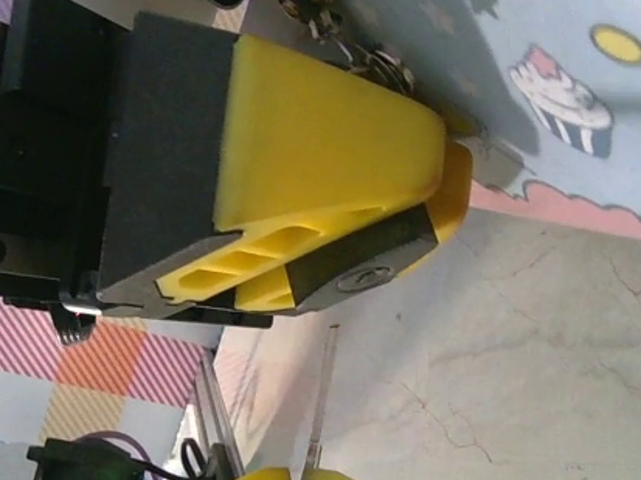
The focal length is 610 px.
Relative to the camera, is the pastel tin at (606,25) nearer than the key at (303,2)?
Yep
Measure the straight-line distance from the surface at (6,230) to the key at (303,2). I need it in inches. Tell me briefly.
Measured in 3D, the distance from the surface at (6,230) to the key at (303,2) is 3.2 inches.
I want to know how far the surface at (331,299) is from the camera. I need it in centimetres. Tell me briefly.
The depth of the surface at (331,299) is 13.3 centimetres.
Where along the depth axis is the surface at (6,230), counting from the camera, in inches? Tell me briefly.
The surface at (6,230) appears at a camera distance of 5.2 inches.
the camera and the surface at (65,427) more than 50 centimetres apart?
Yep
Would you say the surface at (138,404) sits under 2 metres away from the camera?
Yep
